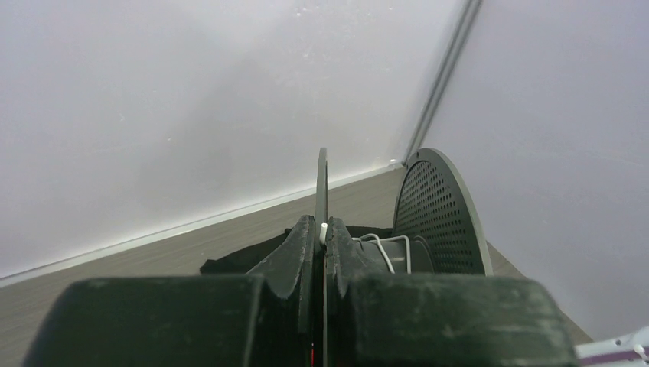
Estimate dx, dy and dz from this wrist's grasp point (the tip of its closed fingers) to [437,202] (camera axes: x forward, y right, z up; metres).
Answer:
(0.025, 0.062, 0.009)

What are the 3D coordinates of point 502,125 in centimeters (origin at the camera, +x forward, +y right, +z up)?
(80.8, 43.8, 14.7)

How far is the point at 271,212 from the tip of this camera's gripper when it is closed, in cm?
71.2

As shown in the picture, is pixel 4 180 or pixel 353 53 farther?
pixel 353 53

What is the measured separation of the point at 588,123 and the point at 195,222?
2.862 ft

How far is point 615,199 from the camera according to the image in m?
0.647

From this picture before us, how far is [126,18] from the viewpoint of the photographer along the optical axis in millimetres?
481

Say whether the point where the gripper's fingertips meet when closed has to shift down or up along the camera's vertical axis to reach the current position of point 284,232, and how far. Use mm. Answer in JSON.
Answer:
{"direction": "down", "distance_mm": 95}

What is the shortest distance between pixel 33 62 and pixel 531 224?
1015 millimetres

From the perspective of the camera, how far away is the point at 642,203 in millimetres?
614

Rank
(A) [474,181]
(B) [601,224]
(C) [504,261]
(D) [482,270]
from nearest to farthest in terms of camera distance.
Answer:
(D) [482,270], (B) [601,224], (C) [504,261], (A) [474,181]

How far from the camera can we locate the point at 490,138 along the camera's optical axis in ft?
2.762

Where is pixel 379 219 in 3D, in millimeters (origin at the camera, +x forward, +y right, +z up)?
(885, 149, -92)

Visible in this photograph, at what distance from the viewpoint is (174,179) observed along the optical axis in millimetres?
695

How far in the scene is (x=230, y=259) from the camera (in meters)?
0.687

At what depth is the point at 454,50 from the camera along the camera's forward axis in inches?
33.63

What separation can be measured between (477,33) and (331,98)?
39.9 cm

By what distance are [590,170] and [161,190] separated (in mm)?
893

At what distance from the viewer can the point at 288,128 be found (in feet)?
2.522

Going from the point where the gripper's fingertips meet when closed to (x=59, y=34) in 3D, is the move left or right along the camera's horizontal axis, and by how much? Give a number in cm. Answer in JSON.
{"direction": "left", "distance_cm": 36.6}

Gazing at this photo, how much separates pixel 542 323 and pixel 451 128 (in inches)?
38.79

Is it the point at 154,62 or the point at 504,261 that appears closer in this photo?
the point at 154,62

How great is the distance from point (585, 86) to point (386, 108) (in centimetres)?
42.8

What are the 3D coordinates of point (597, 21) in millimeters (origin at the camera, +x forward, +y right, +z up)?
(607, 506, 304)

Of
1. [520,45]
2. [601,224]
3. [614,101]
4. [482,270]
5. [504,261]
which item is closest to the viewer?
[482,270]

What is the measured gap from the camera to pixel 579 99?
0.659m

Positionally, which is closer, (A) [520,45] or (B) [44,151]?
(B) [44,151]
